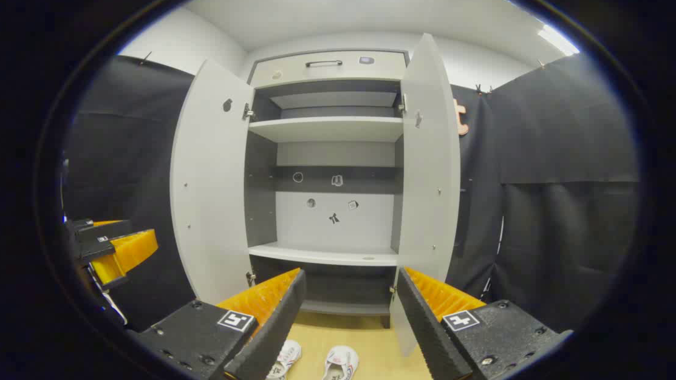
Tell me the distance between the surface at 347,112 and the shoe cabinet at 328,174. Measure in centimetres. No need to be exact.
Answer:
approx. 29 centimetres
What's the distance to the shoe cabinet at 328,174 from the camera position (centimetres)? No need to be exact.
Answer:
approx. 71 centimetres
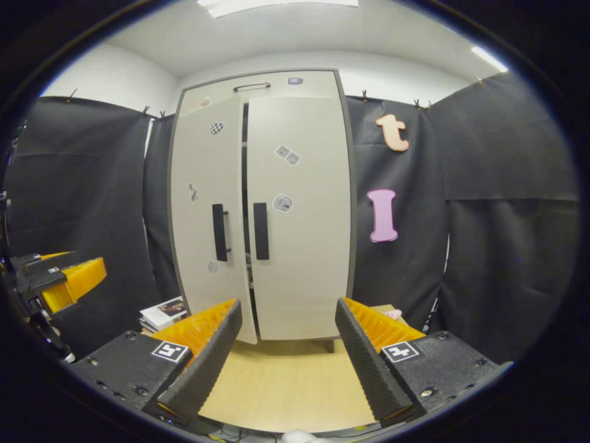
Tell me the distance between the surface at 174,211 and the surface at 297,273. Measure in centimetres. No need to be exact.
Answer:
approx. 40 centimetres
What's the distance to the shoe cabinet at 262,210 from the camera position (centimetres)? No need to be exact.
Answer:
approx. 45 centimetres
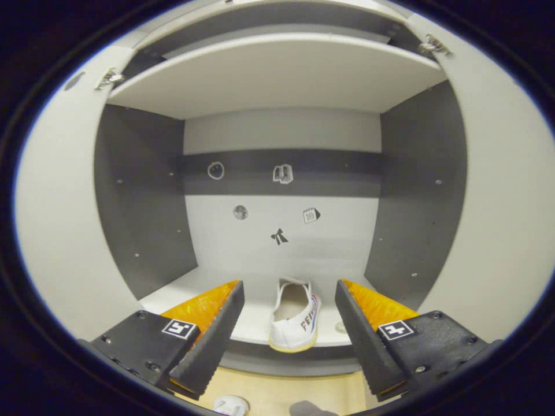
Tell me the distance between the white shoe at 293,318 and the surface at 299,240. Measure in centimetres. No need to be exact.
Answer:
approx. 27 centimetres
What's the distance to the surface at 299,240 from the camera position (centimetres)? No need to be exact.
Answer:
approx. 45 centimetres
